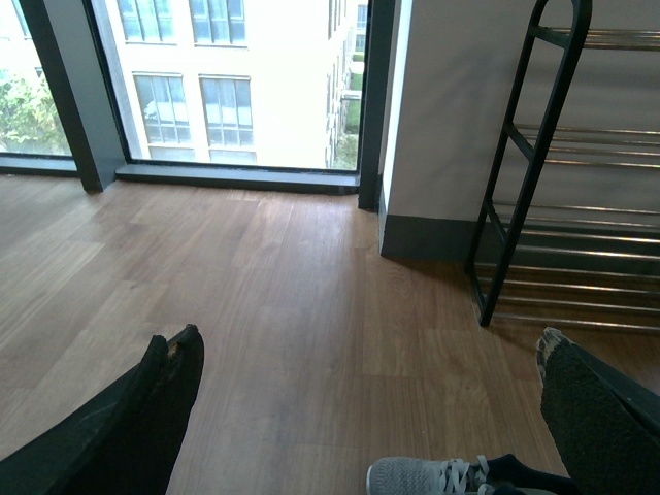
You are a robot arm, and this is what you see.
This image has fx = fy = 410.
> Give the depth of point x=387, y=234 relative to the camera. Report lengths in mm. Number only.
138
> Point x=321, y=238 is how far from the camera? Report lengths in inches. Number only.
6.0
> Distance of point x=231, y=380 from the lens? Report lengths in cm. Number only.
9.6
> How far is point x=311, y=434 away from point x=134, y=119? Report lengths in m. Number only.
0.169
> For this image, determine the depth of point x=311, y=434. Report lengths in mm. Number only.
85
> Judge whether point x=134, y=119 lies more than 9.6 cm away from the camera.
yes
